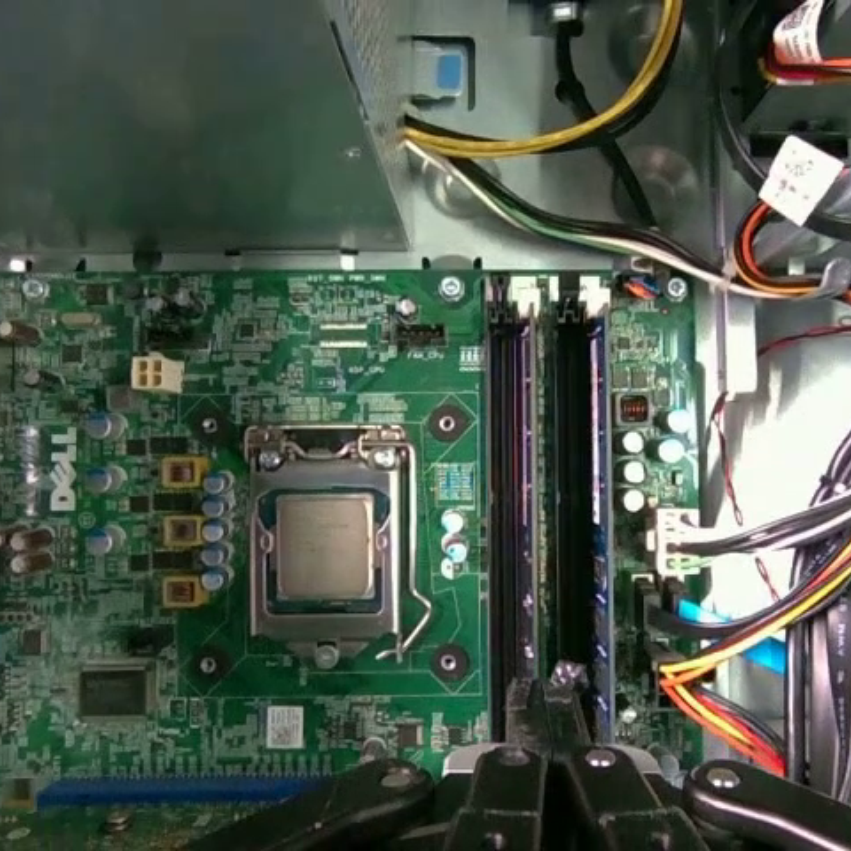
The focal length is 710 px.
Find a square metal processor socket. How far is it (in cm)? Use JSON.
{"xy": [327, 530], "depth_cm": 21.5}
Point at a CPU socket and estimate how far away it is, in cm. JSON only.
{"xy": [330, 486], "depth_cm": 21.7}
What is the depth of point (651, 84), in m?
0.181
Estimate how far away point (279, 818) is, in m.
0.083
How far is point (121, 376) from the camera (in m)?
0.222
